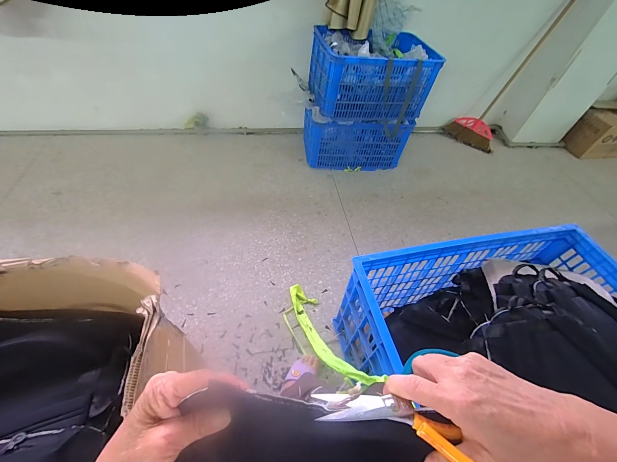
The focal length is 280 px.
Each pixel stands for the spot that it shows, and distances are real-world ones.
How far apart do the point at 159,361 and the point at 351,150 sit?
1.521 m

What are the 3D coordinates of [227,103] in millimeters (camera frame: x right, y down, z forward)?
(-561, -887, 1916)

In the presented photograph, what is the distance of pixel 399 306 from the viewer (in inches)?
43.31

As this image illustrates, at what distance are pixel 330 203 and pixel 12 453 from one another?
1407 millimetres

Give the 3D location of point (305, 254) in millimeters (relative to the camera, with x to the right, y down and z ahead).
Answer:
(-17, 112, 1339)

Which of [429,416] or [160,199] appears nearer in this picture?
[429,416]

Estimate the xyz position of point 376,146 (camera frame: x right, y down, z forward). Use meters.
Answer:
(0.419, -0.528, 1.711)

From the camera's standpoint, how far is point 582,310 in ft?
2.566

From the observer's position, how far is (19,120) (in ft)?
5.497

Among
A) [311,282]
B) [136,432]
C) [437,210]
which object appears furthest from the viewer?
[437,210]

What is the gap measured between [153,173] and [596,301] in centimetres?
201.2

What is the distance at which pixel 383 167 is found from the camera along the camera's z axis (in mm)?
1841

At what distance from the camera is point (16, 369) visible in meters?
0.496

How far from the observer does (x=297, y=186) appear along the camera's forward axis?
5.435ft

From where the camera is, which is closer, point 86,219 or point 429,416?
point 429,416

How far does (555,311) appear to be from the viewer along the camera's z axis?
2.484ft

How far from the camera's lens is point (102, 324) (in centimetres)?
60.5

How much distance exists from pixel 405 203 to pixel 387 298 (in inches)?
30.13

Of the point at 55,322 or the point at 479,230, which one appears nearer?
the point at 55,322

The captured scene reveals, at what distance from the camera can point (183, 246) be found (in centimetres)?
133.2

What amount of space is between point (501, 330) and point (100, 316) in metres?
1.008

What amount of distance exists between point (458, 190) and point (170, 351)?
184.0 cm

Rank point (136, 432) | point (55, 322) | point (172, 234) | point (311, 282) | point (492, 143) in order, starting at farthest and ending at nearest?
point (492, 143), point (172, 234), point (311, 282), point (55, 322), point (136, 432)
